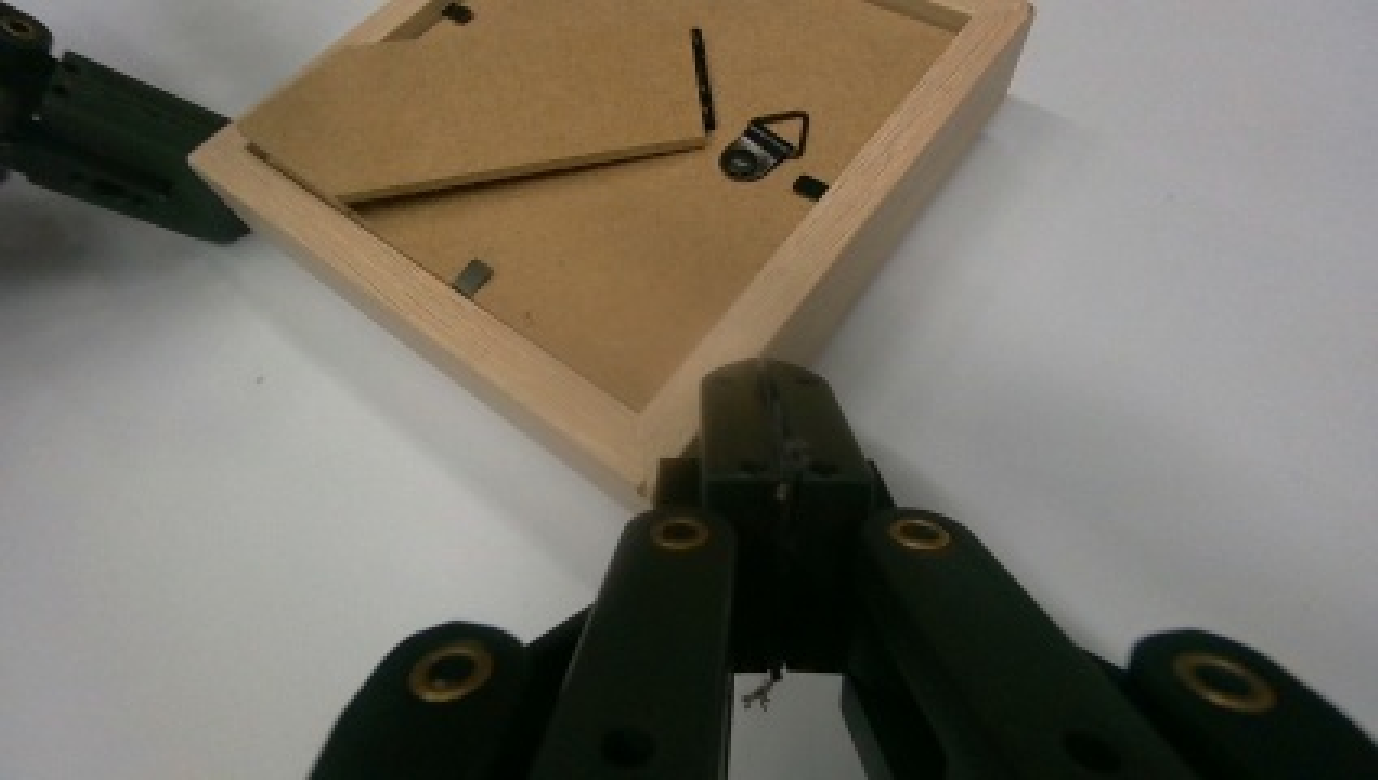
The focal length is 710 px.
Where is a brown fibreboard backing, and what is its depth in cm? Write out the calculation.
Location: (437, 112)
Edge pixels: (253, 139), (693, 73)
Apparent size = √((693 - 253)² + (139 - 73)²) = 445 px
Actual size ≈ 8.8 cm
Depth = focal length × actual size / apparent size = 710 × 8.8 / 445 = 14.0 cm
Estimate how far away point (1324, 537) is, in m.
0.113
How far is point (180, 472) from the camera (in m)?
0.142
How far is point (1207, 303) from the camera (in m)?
0.135
